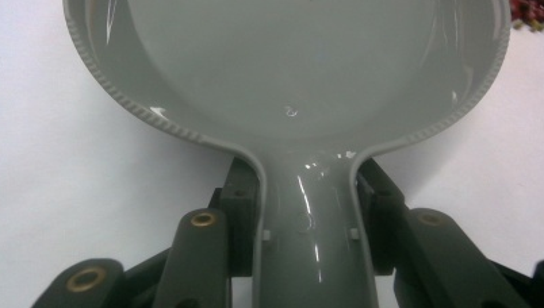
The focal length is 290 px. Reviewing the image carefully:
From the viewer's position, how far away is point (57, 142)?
141 mm

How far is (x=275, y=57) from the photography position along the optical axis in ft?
0.530

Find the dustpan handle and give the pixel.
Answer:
(313, 249)

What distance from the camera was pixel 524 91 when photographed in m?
0.177

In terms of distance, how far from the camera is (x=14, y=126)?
0.469ft

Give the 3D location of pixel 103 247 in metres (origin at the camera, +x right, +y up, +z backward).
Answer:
(-0.073, -0.041, -0.126)

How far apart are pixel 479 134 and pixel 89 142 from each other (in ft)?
0.673

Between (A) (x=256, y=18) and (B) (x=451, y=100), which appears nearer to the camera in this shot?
(B) (x=451, y=100)

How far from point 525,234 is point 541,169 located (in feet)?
0.134

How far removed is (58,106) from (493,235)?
22.3 centimetres

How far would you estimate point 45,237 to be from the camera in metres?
0.126

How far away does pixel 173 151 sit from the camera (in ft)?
0.475

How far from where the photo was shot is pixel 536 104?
0.173 m

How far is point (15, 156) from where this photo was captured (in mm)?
137

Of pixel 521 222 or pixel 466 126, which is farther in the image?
pixel 466 126

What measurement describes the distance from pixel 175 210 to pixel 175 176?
1.6cm

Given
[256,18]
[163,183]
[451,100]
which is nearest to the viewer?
[451,100]

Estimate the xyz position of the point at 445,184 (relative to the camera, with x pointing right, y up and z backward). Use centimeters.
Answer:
(8.8, -1.5, -14.7)
